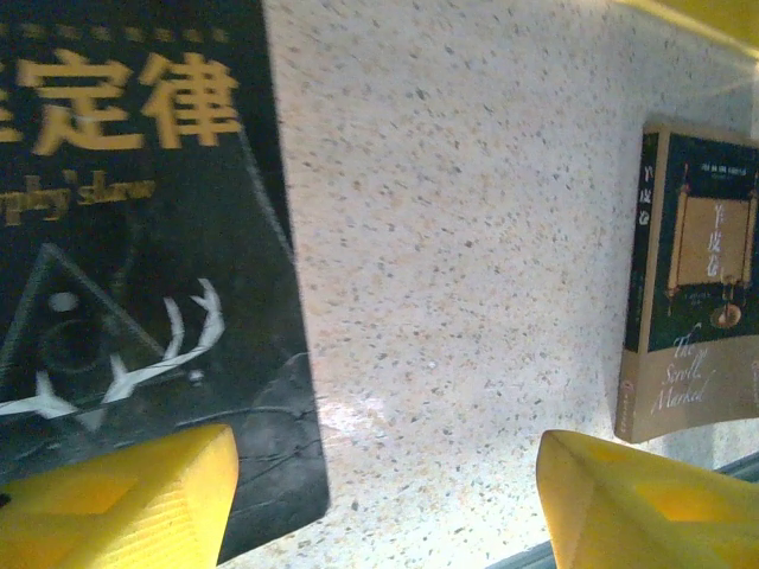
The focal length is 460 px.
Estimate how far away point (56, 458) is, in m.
0.141
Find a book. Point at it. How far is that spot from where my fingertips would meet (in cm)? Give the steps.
Where the fingertips would meet: at (385, 453), depth ≈ 9.3 cm
Book: at (689, 373), depth ≈ 32.5 cm
Forward = object depth − fingertip depth = 32.5 − 9.3 = 23.2 cm
Right of the fingertips ≈ 22.0 cm
Down from the fingertips ≈ 3.0 cm
Total distance = √(forward² + right² + down²) = √(23.2² + 22.0² + 3.0²) = 32.1 cm
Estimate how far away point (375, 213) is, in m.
0.202
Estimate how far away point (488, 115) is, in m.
0.225
